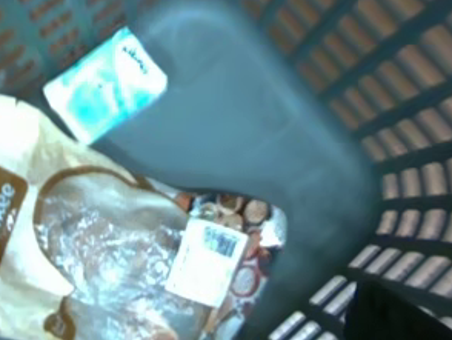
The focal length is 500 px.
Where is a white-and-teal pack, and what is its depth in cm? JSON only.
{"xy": [116, 80], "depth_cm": 34.7}
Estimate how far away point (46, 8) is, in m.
0.29
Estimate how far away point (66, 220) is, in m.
0.31
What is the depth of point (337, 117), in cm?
36.1
